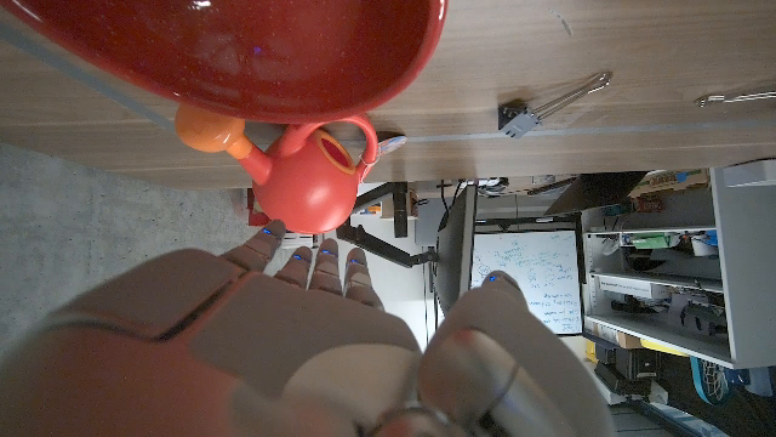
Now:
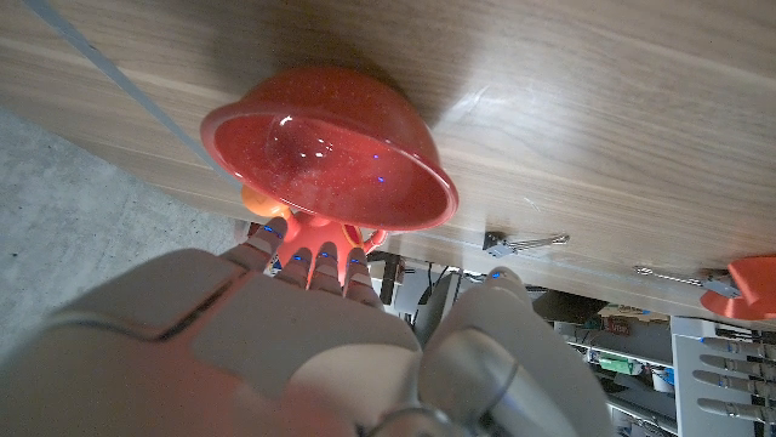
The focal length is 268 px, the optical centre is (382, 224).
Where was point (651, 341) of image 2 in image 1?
[688, 209]
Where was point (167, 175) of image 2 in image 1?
[116, 151]
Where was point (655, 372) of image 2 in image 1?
[695, 238]
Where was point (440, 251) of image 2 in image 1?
[450, 160]
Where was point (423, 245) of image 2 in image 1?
[430, 157]
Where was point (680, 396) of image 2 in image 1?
[725, 254]
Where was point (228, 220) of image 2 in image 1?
[221, 194]
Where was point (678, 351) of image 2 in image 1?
[721, 210]
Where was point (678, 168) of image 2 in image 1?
out of view
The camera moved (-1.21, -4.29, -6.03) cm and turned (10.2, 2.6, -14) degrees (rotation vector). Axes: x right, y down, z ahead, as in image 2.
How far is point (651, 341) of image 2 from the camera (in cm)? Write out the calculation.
Same point in image 1: (688, 209)
Lens distortion: small, but non-square pixels can throw off triangulation
Depth: about 180.2 cm
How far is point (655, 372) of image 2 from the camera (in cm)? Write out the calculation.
Same point in image 1: (695, 238)
Lens distortion: small, but non-square pixels can throw off triangulation
Depth: about 157.7 cm
